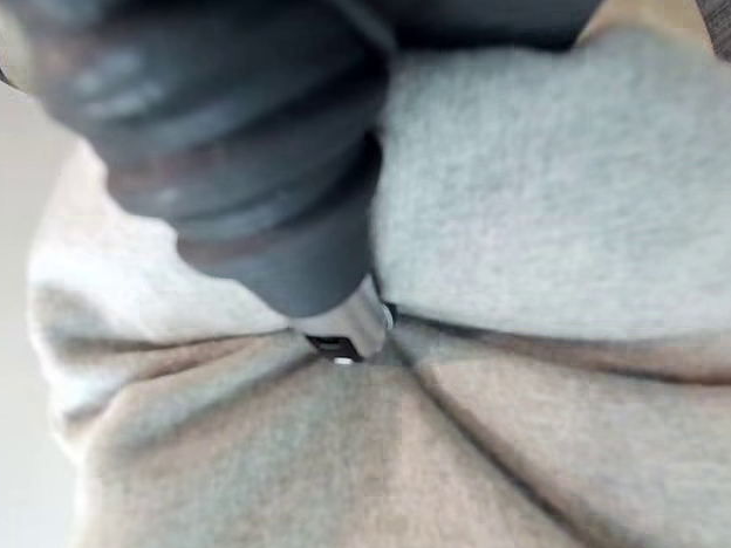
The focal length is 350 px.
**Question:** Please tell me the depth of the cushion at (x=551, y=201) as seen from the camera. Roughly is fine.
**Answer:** 6 cm.

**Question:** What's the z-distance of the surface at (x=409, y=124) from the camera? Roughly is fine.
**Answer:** 7 cm.

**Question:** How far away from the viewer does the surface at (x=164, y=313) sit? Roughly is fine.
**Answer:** 8 cm.

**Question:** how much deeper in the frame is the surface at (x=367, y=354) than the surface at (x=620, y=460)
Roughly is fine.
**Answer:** 2 cm.

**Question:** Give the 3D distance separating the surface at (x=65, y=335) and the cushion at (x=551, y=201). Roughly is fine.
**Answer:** 12 cm.

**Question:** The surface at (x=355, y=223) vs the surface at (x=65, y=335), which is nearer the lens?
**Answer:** The surface at (x=355, y=223).

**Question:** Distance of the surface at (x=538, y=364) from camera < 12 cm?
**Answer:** Yes.

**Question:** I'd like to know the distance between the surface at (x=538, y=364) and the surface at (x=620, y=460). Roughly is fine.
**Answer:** 2 cm.

